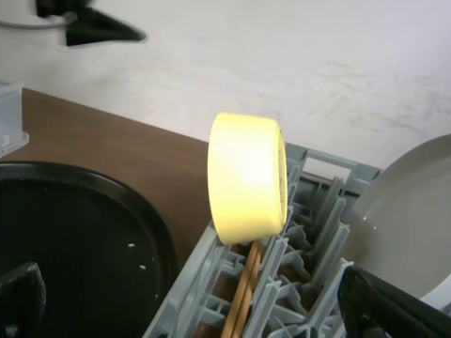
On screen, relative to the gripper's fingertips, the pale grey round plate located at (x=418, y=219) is higher.
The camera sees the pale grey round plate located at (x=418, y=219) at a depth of 27 cm.
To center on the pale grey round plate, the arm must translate right.
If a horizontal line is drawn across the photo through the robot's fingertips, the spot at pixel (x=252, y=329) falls below it.
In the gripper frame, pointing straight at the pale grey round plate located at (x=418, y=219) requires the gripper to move down.
